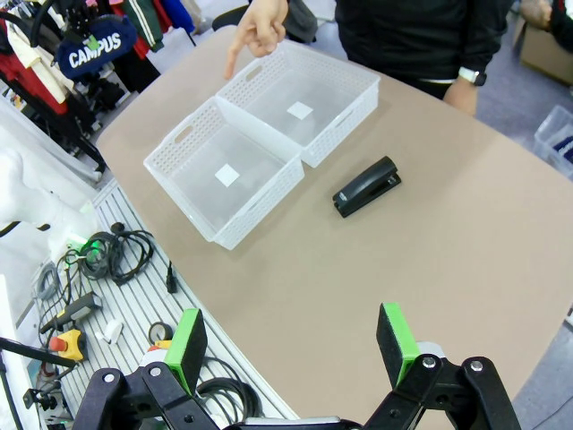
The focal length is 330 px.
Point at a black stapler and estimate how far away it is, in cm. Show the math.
Position in the image: (379, 178)
Opposite edges: (336, 208), (396, 167)
Span in pixels = sqrt((396 - 336)**2 + (208 - 167)**2) = 73 px
Real span ~ 11.6 cm
Depth = focal length * real span / span in pixels = 330 * 11.6 / 73 = 52.4 cm
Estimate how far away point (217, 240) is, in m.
0.512
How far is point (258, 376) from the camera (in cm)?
58.2
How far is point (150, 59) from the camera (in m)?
2.777
